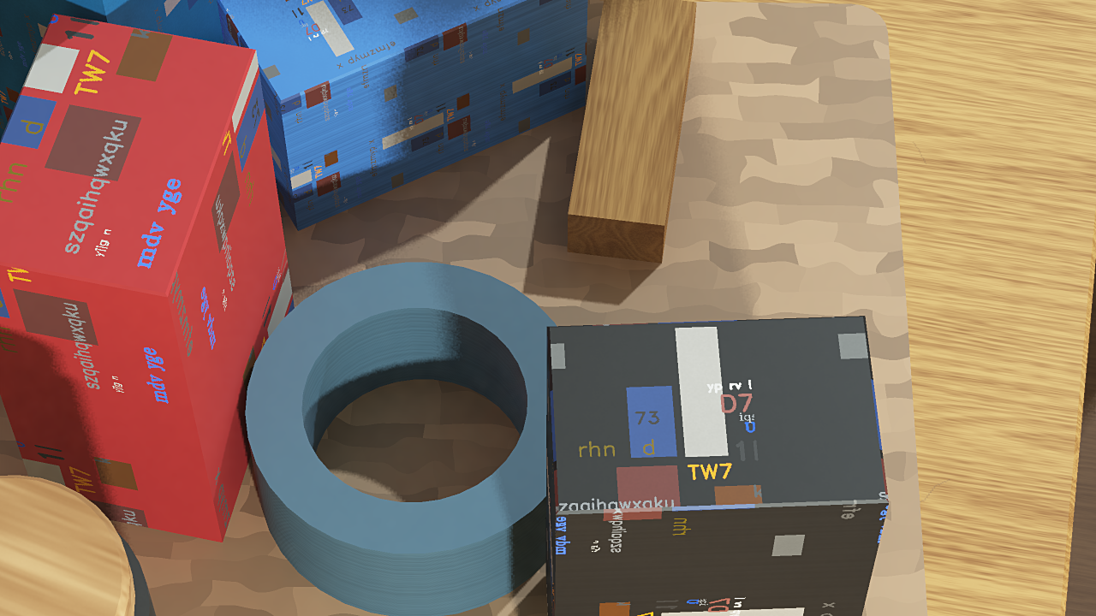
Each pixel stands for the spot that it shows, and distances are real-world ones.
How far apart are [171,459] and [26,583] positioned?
136 millimetres

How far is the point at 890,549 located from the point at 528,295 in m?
0.163

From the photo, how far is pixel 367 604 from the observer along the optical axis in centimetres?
88.1

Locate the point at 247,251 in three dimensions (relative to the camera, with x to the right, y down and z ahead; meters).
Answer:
(-0.099, -0.018, 0.855)

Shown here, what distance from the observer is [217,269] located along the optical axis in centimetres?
81.9

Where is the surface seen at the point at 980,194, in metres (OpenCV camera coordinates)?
(0.163, -0.043, 0.980)

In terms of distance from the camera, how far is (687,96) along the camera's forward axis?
1004 millimetres

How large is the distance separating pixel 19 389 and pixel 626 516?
223mm

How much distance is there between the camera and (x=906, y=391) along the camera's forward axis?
3.063 feet

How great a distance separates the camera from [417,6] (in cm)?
92.5

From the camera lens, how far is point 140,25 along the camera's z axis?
0.849 meters

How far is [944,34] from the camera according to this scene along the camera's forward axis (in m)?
1.021

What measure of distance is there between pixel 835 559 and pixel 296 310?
0.758 feet

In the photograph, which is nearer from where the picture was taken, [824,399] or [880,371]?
[824,399]

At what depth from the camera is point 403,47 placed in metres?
0.915

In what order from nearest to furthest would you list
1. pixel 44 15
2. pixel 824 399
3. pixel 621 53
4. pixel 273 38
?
pixel 824 399, pixel 44 15, pixel 273 38, pixel 621 53
